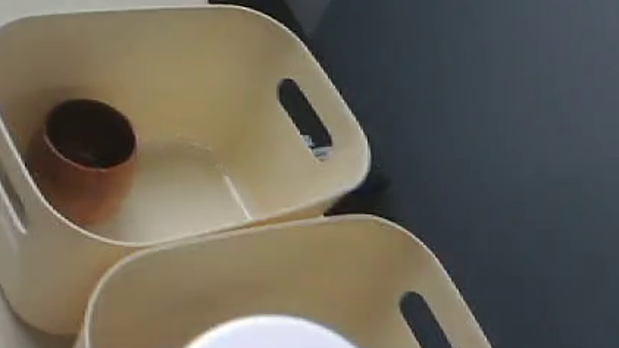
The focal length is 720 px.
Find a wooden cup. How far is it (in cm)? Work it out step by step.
Position in the image: (65, 168)
Endpoints: (41, 130), (129, 189)
Size in pixels = √((129 - 41)² + (189 - 130)²) = 106 px
True size ≈ 7.4 cm
Depth = focal length · true size / size in pixels = 720 · 7.4 / 106 = 50.3 cm
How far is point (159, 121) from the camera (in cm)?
60.2
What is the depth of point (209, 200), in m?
0.605
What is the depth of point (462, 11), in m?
0.904
